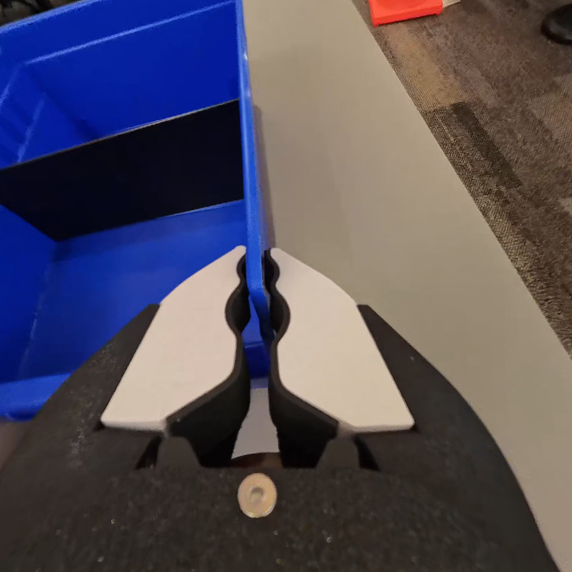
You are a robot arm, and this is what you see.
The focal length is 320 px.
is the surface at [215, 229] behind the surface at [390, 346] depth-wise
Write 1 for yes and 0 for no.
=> 1
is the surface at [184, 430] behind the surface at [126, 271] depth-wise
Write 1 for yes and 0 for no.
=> 0
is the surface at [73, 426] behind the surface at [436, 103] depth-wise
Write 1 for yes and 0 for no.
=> 0
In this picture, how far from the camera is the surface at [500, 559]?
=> 1.8 inches, roughly.
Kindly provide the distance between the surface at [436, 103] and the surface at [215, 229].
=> That's roughly 52.1 inches.
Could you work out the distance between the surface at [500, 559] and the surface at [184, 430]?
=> It's about 2.1 inches.
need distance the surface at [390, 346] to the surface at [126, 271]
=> About 8.4 inches.
